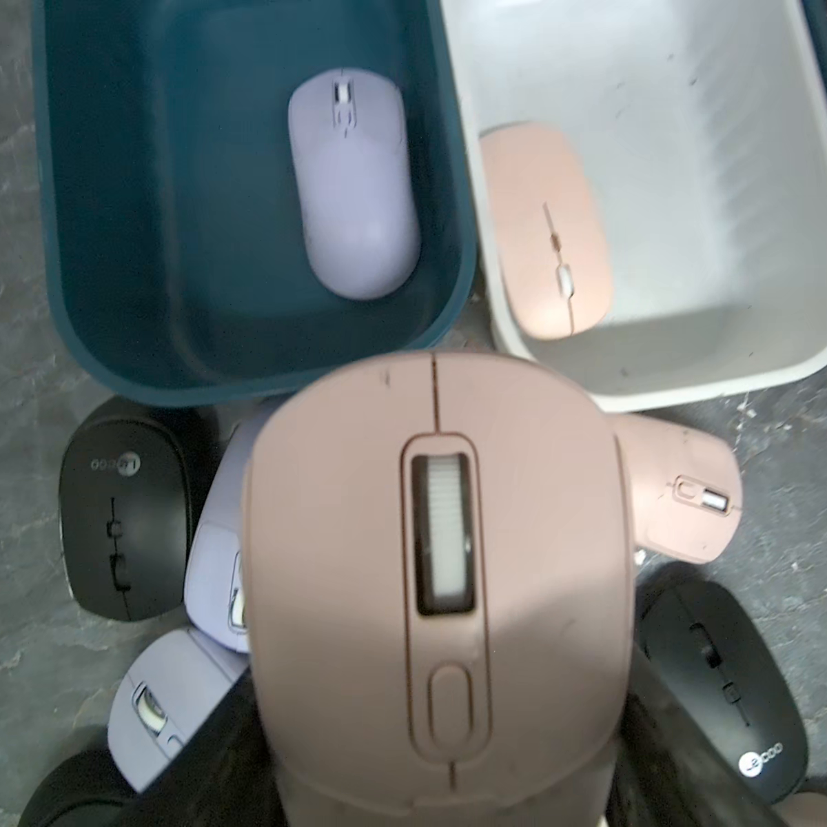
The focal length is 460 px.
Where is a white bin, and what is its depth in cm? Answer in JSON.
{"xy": [683, 96], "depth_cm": 26.6}
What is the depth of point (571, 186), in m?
0.234
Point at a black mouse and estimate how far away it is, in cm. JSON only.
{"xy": [141, 455], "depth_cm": 20.3}
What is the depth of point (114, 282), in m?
0.203
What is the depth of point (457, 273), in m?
0.185
